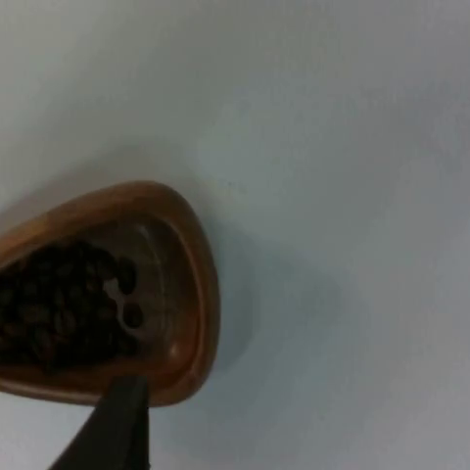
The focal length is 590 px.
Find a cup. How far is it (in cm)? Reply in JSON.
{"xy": [200, 295], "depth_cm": 20.2}
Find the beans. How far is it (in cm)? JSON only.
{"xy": [48, 313], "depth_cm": 20.3}
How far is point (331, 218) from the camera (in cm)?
22.5
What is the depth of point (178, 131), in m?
0.213
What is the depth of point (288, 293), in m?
0.227
